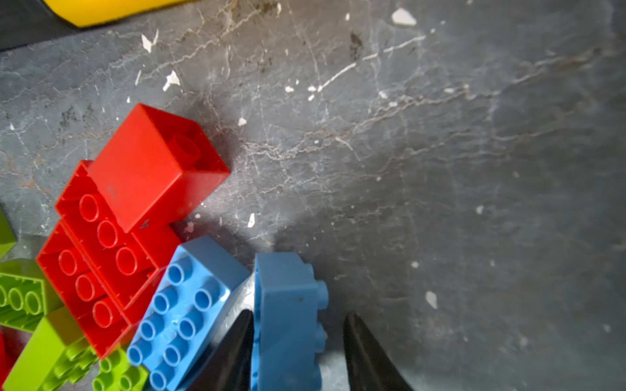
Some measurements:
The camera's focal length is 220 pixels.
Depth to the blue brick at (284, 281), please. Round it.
around 8 cm
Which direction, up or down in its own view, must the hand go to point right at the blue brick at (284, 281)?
up
